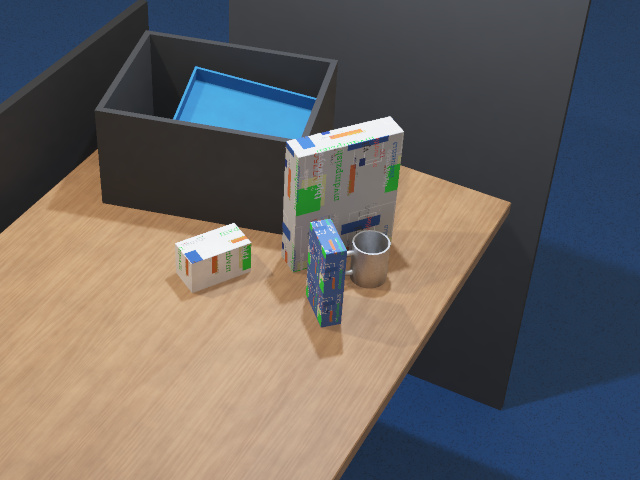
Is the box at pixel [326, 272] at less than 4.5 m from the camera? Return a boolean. True
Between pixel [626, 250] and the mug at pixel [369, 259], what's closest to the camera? The mug at pixel [369, 259] is the nearer one.
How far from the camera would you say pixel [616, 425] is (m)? 3.22 m or so.
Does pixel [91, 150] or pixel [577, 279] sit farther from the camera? Pixel [577, 279] is the more distant one.
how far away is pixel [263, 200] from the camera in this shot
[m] Approximately 2.31 m.
